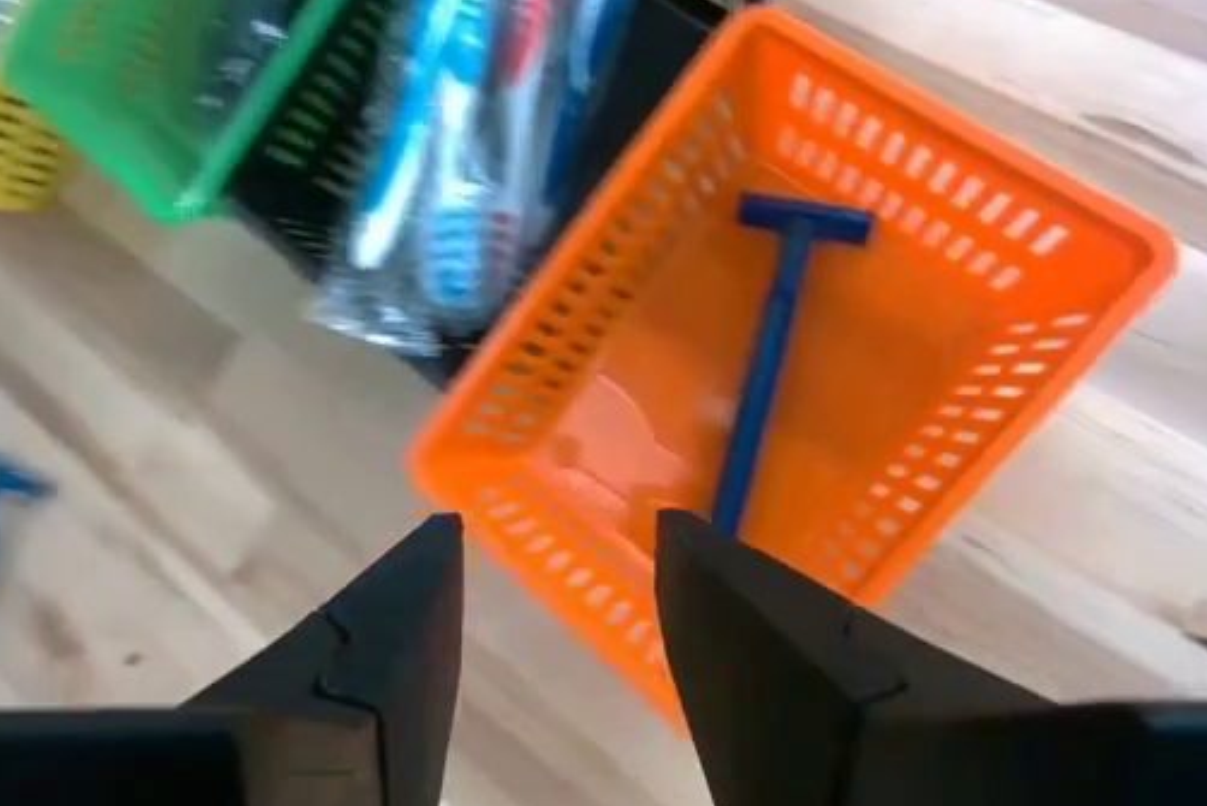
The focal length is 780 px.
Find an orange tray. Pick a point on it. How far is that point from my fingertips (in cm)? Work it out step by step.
Where the fingertips would meet: at (573, 539), depth: about 10.9 cm
Orange tray: at (958, 318), depth: about 22.1 cm
Ahead = object depth - fingertip depth = 22.1 - 10.9 = 11.2 cm
Right of the fingertips: about 12.1 cm
Down from the fingertips: about -4.4 cm
Straight-line distance = sqrt(ahead^2 + right^2 + down^2) = sqrt(11.2^2 + 12.1^2 + (-4.4)^2) = 17.1 cm
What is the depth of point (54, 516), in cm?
33.0
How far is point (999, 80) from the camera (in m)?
0.23
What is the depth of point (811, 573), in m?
0.22
